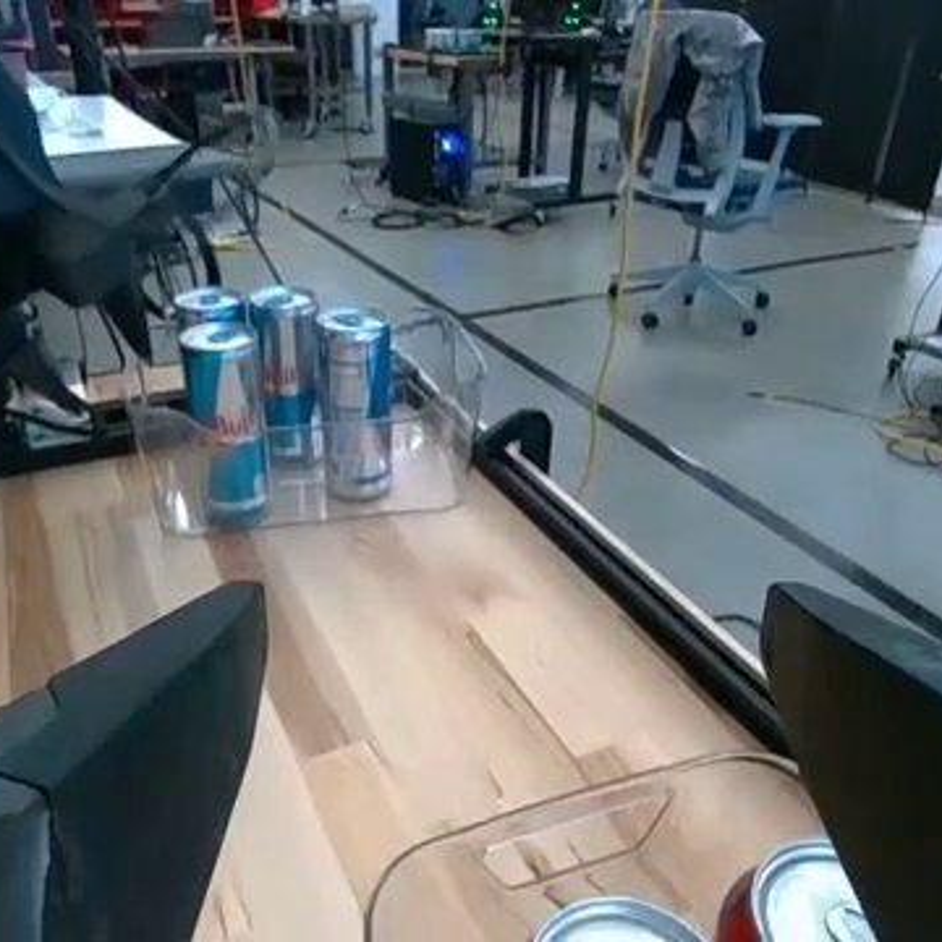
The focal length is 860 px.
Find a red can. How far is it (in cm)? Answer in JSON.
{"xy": [791, 901], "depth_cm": 23.7}
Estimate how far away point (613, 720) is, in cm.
46.6
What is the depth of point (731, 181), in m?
3.318
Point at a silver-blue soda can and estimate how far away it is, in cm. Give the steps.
Position in the image: (283, 304)
Edges: (283, 286), (286, 461)
Apparent span = √((286 - 283)² + (461 - 286)²) = 175 px
Actual span ≈ 12.8 cm
Depth = focal length · actual span / apparent span = 860 · 12.8 / 175 = 62.9 cm
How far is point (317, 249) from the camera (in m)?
4.616
